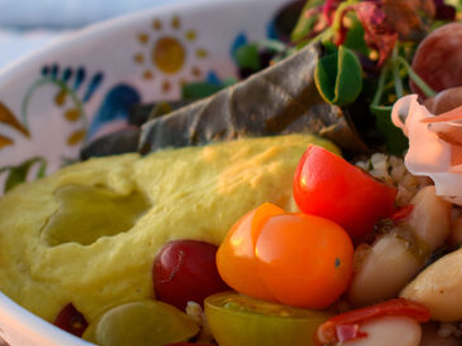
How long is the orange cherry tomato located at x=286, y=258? ~1.1 inches
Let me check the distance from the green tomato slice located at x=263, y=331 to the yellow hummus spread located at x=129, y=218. ~2.6 inches
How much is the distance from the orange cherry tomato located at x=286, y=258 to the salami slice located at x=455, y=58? ~3.6 inches
